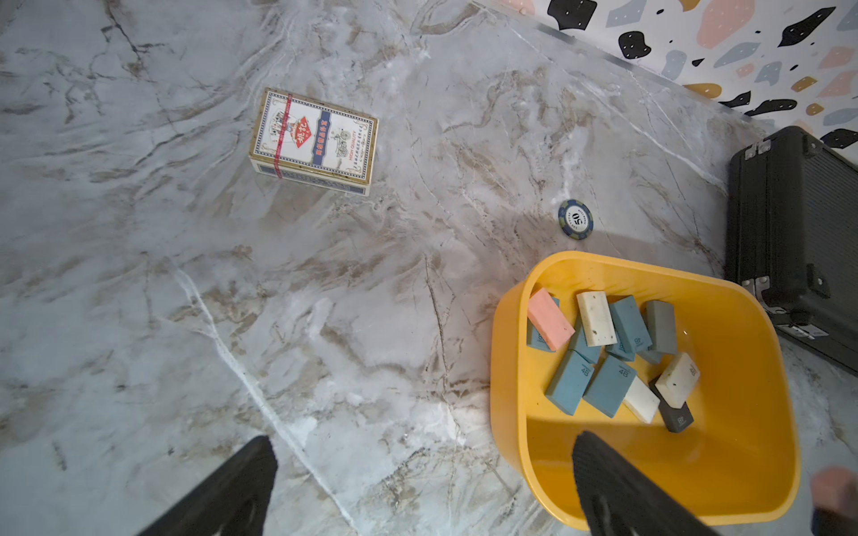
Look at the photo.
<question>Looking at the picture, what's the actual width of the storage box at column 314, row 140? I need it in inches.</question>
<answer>2.5</answer>
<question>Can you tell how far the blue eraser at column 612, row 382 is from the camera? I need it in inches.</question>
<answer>10.1</answer>
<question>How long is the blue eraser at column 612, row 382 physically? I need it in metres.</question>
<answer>0.045</answer>
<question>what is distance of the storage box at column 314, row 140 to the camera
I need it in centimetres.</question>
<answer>23.2</answer>
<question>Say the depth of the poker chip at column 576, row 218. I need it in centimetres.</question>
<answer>30.3</answer>
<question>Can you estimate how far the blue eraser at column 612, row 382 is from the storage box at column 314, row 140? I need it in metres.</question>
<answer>0.306</answer>
